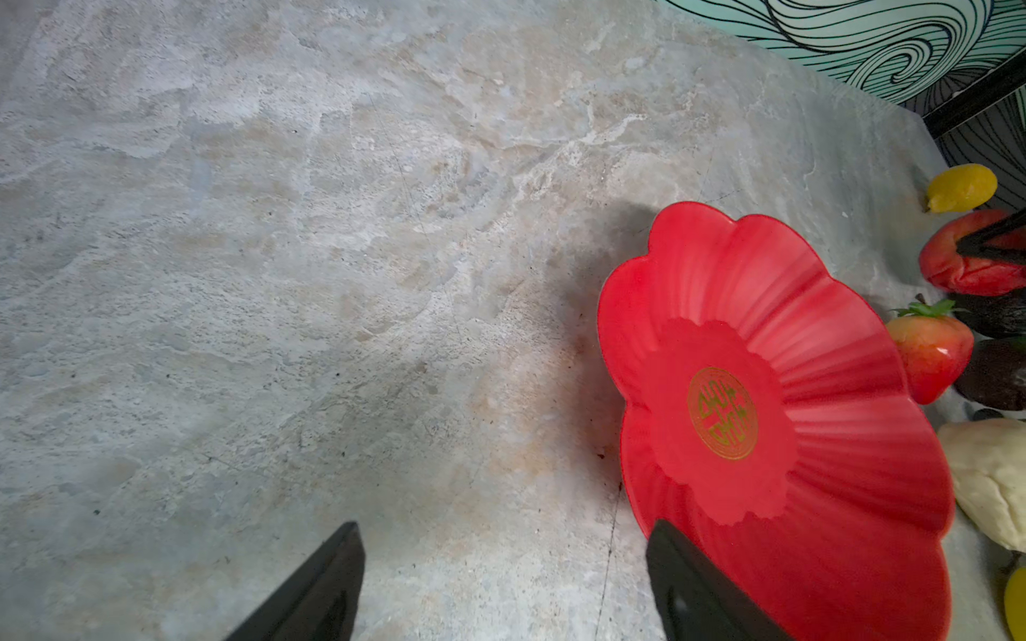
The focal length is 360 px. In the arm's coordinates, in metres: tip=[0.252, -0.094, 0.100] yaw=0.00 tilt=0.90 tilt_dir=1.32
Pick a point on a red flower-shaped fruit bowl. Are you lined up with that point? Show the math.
Red flower-shaped fruit bowl: at (778, 310)
Going straight down, the gripper lands at: (444, 516)
Offset right in the image ≈ 0.245 m
Offset up in the image ≈ 0.129 m
Image right, in the arm's axes = (cos(yaw), sin(yaw)) = (cos(0.00), sin(0.00)) = (1.000, 0.000)
Image up, in the arm's axes = (-sin(yaw), cos(yaw)) = (0.000, 1.000)
Move = offset right · image right + offset up · image up = 0.245 · (1.000, 0.000) + 0.129 · (0.000, 1.000) = (0.245, 0.129) m
New position = tip + move = (0.252, -0.094) + (0.245, 0.129) = (0.497, 0.035) m
Length of the move = √(0.245² + 0.129²) = 0.277 m
Lined up (within 0.02 m)? 0.277 ≥ 0.02, so no
